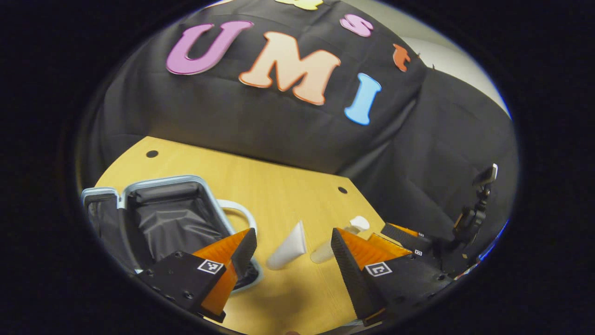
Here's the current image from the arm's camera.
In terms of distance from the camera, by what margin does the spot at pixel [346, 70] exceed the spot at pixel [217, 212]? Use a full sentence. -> The spot at pixel [346, 70] sits deeper in the scene than the spot at pixel [217, 212], by 19.9 cm.
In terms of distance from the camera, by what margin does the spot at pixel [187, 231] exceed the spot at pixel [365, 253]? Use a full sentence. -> The spot at pixel [187, 231] sits deeper in the scene than the spot at pixel [365, 253], by 14.3 cm.
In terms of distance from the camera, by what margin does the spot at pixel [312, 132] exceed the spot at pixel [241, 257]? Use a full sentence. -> The spot at pixel [312, 132] sits deeper in the scene than the spot at pixel [241, 257], by 51.0 cm.
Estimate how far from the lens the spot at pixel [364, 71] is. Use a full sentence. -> The distance between the camera and the spot at pixel [364, 71] comes out to 47.3 cm.
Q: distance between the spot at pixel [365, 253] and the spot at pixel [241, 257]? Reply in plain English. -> Straight-line distance, the spot at pixel [365, 253] to the spot at pixel [241, 257]: 9.5 cm.
